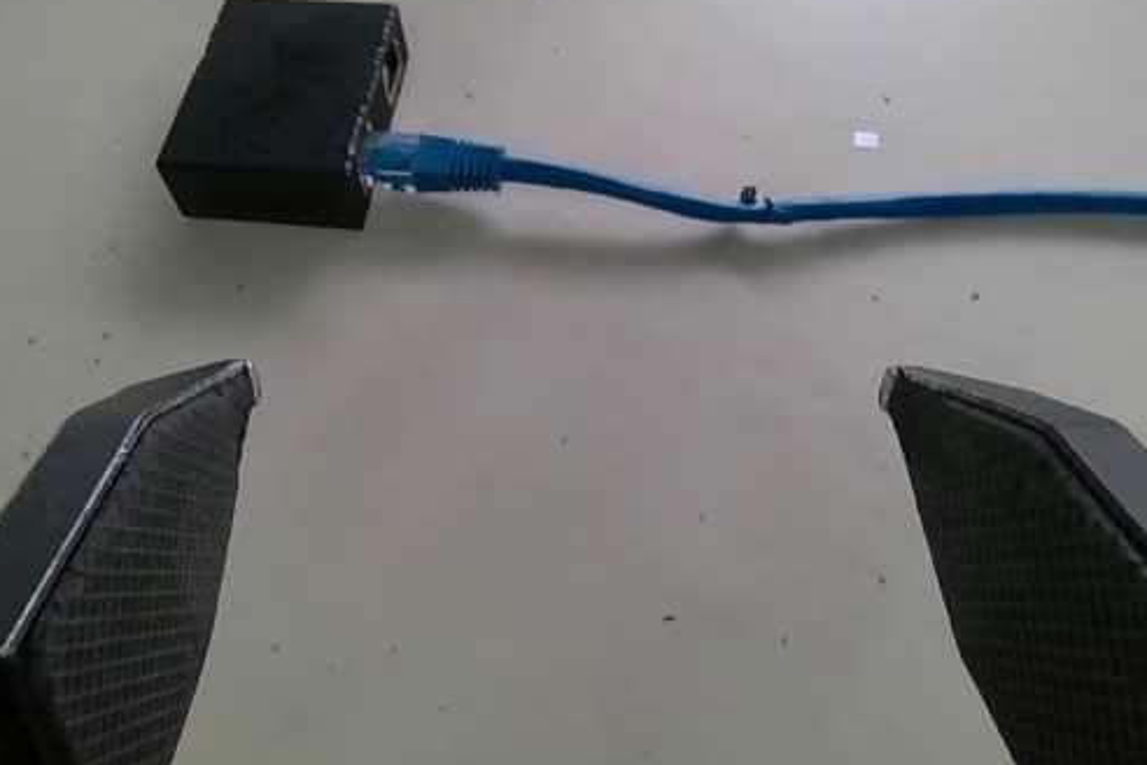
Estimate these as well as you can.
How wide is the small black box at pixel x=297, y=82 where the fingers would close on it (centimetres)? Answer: Approximately 4.8 centimetres
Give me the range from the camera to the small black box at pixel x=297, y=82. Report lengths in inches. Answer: Approximately 8.4 inches
